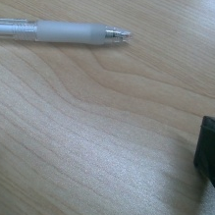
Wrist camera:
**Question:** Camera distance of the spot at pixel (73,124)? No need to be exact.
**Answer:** 10 centimetres.

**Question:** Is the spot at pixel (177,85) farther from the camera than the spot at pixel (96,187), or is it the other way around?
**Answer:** It's the spot at pixel (177,85).

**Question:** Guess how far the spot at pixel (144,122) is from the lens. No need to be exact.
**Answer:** Somewhere near 11 centimetres.

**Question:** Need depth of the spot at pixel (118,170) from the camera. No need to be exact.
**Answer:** Close to 10 centimetres.

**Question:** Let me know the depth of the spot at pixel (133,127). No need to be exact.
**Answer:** Somewhere near 11 centimetres.

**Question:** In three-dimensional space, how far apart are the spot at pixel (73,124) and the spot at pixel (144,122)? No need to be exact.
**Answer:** Looks like 4 centimetres.

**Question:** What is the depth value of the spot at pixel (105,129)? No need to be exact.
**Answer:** Maybe 11 centimetres.

